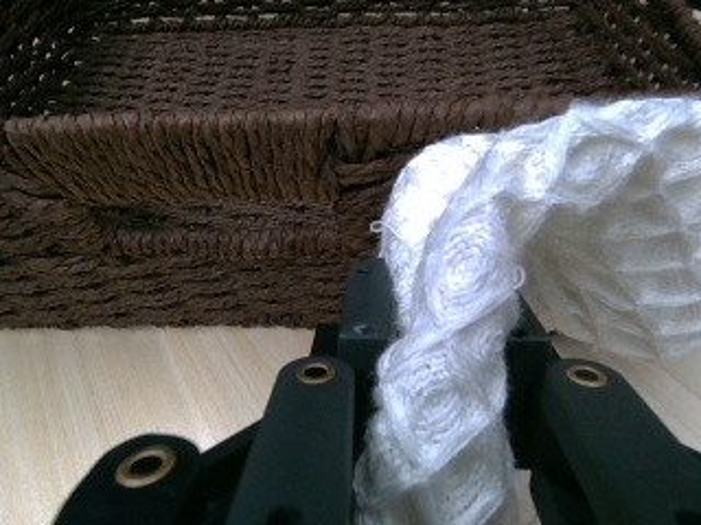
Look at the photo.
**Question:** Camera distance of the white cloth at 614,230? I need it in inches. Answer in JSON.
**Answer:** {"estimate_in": 3.4}

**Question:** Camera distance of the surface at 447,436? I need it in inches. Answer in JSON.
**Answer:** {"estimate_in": 2.5}

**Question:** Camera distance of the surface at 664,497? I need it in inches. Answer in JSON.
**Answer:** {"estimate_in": 1.9}

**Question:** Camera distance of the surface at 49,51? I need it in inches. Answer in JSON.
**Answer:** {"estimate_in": 13.3}

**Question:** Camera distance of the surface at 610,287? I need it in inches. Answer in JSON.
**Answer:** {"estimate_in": 3.7}

